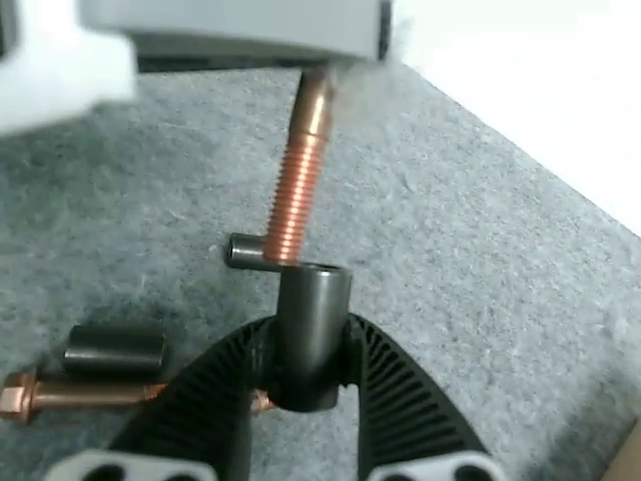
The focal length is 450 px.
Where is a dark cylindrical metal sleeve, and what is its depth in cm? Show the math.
Position in the image: (98, 350)
Edge pixels: (113, 374), (116, 326)
Size in pixels = √((116 − 113)² + (374 − 326)²) = 48 px
Physical size ≈ 1.7 cm
Depth = focal length × physical size ÷ size in pixels = 450 × 1.7 ÷ 48 = 15.9 cm
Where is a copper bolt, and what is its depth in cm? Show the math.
Position in the image: (310, 120)
Edge pixels: (280, 264), (322, 68)
Size in pixels = √((322 − 280)² + (264 − 68)²) = 200 px
Physical size ≈ 4.8 cm
Depth = focal length × physical size ÷ size in pixels = 450 × 4.8 ÷ 200 = 10.8 cm
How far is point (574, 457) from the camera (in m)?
0.23
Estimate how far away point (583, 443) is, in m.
0.23
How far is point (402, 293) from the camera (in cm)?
25.1
